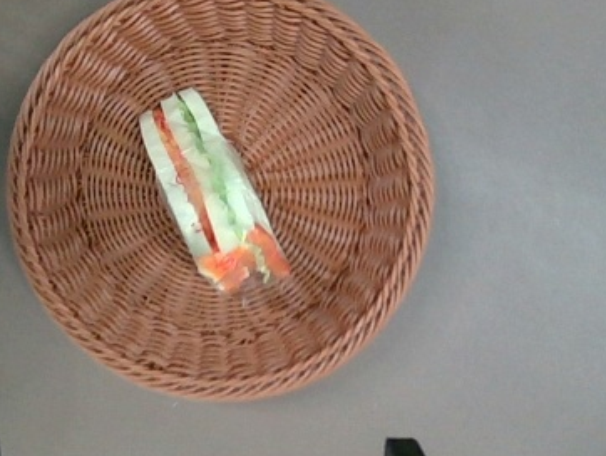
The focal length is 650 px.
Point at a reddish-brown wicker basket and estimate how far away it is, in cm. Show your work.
Pixel: (313, 104)
Edges: (9, 187), (432, 187)
Apparent size = 432 - 9 = 423 px
Actual size: about 29.1 cm
Depth = focal length * actual size / apparent size = 650 * 29.1 / 423 = 44.7 cm
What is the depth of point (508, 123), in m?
0.479
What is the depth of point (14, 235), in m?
0.459
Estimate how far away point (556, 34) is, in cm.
46.9
